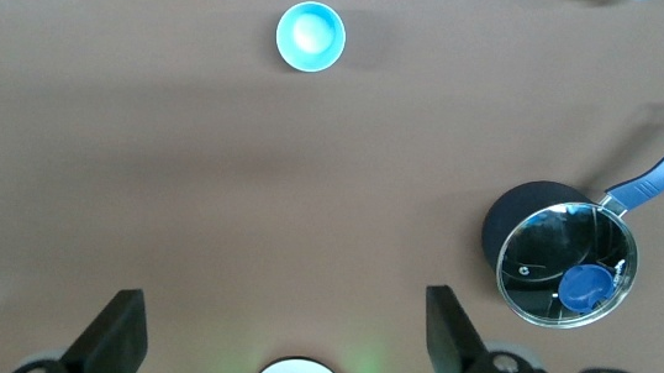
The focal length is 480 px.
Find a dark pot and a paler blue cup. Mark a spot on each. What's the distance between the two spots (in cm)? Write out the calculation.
Dark pot: at (568, 261), depth ≈ 59.6 cm
Paler blue cup: at (310, 36), depth ≈ 59.2 cm
Gap across the image ≈ 42.9 cm
Depth gap = 59.6 − 59.2 = 0.4 cm
Straight-line distance = √(gap across the image² + depth gap²) = √(42.9² + 0.4²) = 42.9 cm
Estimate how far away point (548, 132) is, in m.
0.630
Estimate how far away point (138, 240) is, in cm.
69.1
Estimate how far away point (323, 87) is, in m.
0.628
